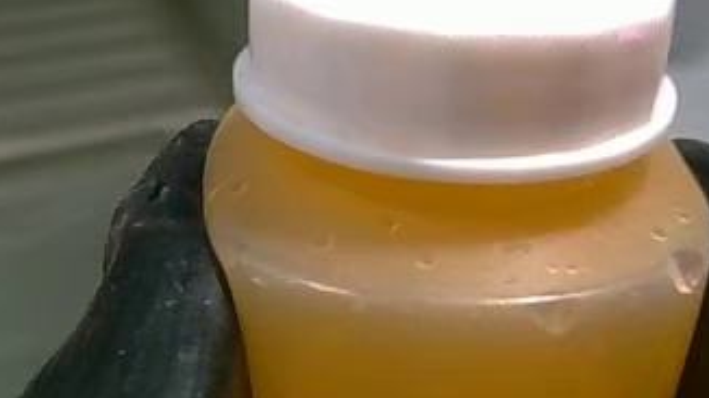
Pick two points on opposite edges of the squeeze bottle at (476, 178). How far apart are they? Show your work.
Actual size ≈ 3.9 cm
Edges: (207, 178), (690, 178)
Size in the image = 690 - 207 = 483 px
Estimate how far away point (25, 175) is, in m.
0.44
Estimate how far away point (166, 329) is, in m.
0.06
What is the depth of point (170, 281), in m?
0.06
